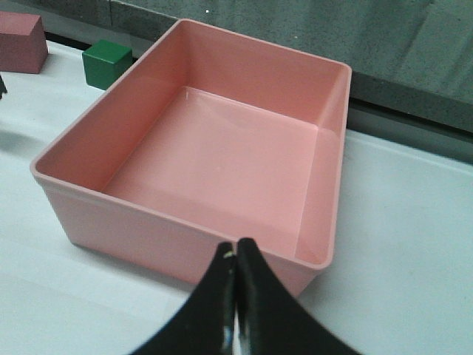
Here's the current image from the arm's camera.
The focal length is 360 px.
In reality, the pink bin is 23.7 cm wide.
From the viewpoint of this photo, the pink bin is 47.4 cm away.
